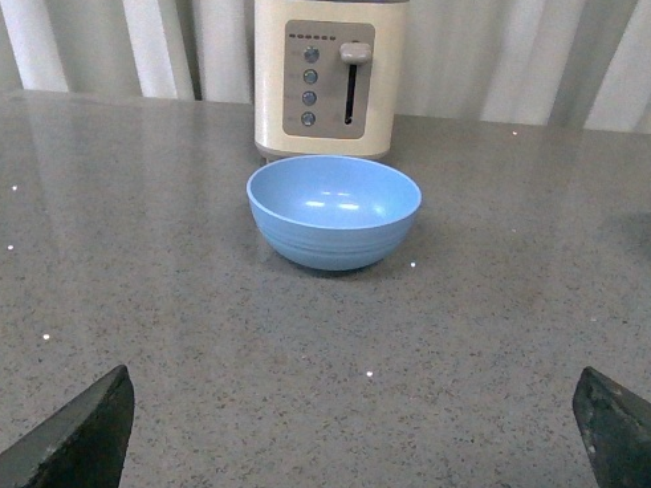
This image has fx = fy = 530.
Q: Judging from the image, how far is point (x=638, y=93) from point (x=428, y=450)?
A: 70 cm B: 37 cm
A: A: 70 cm
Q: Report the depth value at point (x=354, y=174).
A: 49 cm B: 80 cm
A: A: 49 cm
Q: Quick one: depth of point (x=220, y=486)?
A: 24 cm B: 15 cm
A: A: 24 cm
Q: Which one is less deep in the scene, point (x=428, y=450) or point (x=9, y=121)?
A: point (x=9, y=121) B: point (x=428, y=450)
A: B: point (x=428, y=450)
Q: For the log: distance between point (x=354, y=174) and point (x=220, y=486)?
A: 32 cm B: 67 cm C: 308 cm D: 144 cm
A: A: 32 cm
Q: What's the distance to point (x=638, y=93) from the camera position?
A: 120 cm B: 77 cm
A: B: 77 cm
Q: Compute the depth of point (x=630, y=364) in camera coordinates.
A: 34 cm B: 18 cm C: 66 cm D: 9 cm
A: A: 34 cm
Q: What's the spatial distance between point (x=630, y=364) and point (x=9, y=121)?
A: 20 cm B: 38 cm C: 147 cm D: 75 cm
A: D: 75 cm
